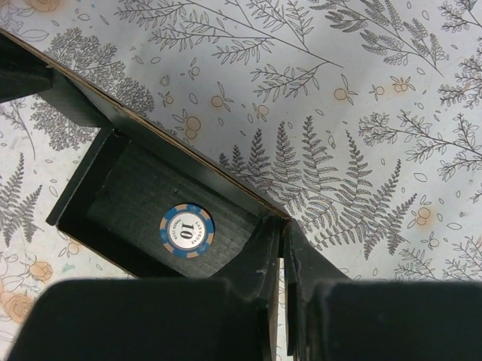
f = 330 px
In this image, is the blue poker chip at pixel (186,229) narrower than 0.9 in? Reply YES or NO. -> NO
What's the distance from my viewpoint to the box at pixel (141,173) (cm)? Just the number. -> 24.6
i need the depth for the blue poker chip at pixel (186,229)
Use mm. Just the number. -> 243
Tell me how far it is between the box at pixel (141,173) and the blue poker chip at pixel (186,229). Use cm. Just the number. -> 5.4
